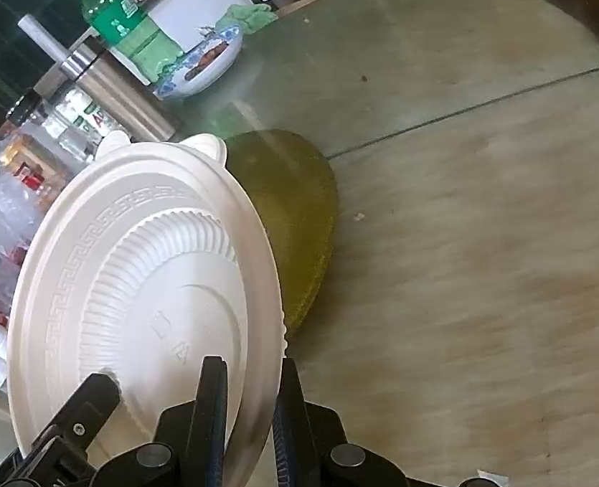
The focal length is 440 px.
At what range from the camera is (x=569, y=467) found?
6.15 inches

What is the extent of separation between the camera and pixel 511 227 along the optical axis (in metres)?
0.25

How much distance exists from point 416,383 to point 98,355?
16.5cm

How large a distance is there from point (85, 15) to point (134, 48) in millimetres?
134

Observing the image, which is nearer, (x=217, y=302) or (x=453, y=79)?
(x=217, y=302)

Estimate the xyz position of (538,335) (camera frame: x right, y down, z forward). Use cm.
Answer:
(12.7, 4.6, 20.5)

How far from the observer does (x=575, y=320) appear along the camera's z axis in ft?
0.64

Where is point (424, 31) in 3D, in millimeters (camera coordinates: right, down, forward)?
(141, -230, 431)

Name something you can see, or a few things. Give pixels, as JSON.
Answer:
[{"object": "round glass-topped table", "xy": [502, 256]}]

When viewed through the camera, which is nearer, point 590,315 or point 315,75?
point 590,315

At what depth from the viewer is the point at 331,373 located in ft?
0.86

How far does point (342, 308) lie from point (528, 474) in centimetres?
15.9

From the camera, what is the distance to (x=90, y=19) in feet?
2.47

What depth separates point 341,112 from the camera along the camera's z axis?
42.3 centimetres

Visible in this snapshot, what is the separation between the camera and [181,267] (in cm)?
17.8

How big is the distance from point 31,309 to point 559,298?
10.41 inches

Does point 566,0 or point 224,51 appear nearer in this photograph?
point 566,0

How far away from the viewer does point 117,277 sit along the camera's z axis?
0.18 meters
